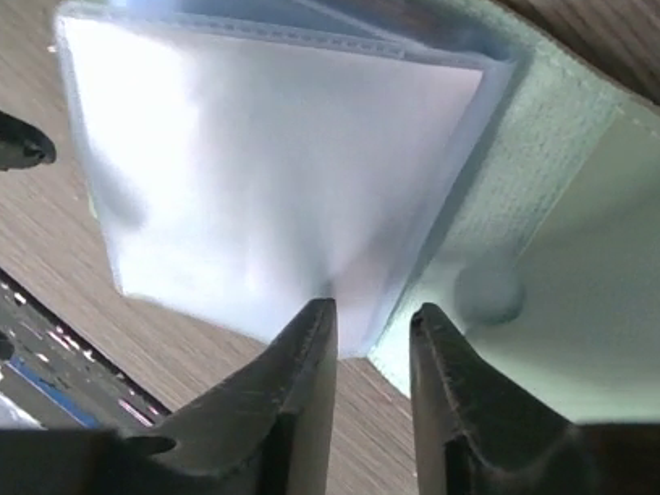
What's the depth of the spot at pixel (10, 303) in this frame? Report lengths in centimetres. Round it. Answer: 29
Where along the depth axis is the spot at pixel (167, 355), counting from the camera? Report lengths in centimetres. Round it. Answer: 25
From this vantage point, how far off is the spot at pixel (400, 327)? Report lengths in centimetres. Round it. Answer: 16
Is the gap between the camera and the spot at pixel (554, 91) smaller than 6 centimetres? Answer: No.
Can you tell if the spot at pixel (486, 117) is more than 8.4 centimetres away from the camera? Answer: Yes.
